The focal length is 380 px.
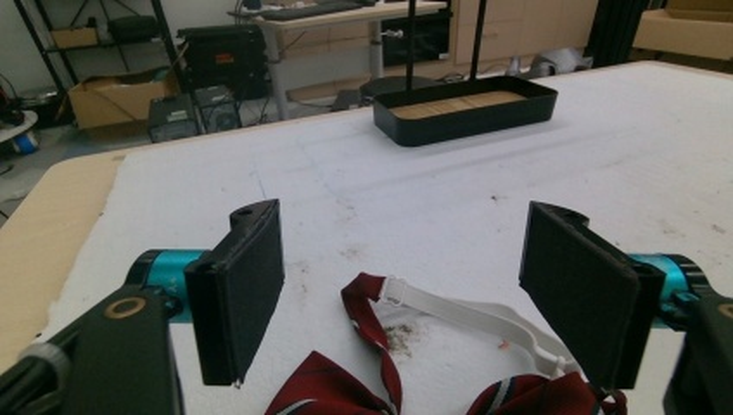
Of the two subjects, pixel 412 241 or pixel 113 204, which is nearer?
pixel 412 241

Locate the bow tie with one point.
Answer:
(346, 393)

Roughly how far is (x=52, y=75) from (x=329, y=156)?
285.9 cm

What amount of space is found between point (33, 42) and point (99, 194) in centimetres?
284.7

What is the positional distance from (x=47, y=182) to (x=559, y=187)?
0.517m

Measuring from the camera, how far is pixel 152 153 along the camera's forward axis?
1.342 ft

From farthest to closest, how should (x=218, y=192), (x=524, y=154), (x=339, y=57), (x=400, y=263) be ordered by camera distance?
(x=339, y=57), (x=524, y=154), (x=218, y=192), (x=400, y=263)

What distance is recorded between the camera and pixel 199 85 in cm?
255.4

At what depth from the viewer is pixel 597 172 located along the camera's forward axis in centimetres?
32.8

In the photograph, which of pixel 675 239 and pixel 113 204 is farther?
pixel 113 204

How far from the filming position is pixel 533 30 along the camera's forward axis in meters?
2.943

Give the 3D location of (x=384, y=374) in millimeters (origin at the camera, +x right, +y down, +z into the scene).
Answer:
(8, 75, 169)

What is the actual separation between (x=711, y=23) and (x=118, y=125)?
2.923 meters

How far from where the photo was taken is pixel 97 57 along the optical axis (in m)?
2.531

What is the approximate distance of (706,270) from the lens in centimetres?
22.3

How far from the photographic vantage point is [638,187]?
0.303m

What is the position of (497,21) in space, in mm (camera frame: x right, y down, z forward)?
(978, -1397, 2801)

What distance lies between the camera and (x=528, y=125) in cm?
42.1
